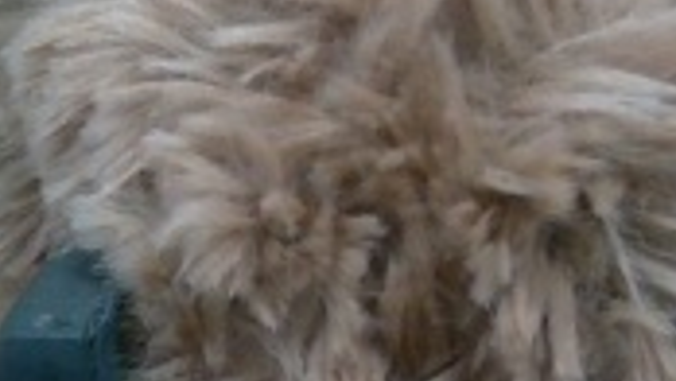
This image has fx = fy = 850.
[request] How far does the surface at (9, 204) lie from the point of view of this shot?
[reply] That's 10.1 cm.
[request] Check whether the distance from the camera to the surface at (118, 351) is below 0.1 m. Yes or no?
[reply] yes
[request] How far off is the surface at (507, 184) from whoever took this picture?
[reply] 7.1 cm, roughly.
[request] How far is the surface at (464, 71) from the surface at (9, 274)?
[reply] roughly 6.1 cm
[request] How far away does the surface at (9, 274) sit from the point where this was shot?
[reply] Somewhere near 10.1 cm.
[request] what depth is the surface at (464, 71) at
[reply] Roughly 7.5 cm.
